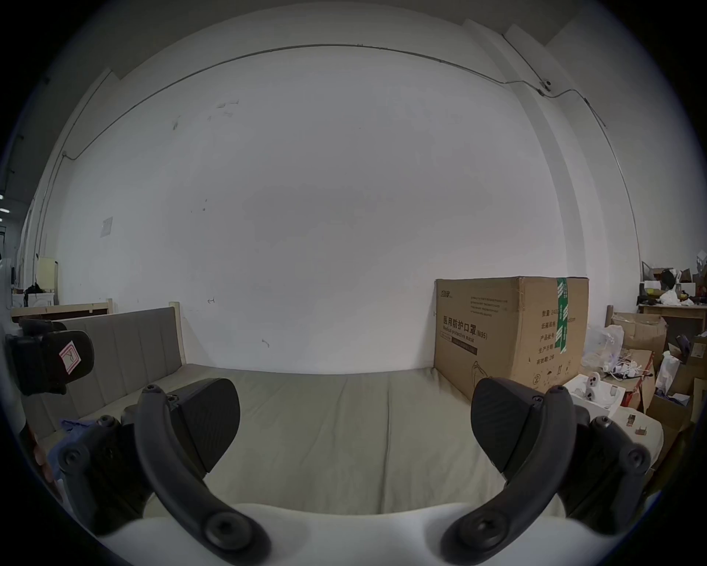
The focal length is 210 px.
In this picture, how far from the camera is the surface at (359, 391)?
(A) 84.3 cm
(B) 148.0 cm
A
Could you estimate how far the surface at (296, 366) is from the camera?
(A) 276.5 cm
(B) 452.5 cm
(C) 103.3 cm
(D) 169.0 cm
C
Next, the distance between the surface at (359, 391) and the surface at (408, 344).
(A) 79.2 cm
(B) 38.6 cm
B
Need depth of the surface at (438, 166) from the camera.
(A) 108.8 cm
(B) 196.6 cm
A
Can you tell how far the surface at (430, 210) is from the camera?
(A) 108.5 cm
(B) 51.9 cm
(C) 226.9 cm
A
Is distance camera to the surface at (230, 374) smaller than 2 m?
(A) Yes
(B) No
A
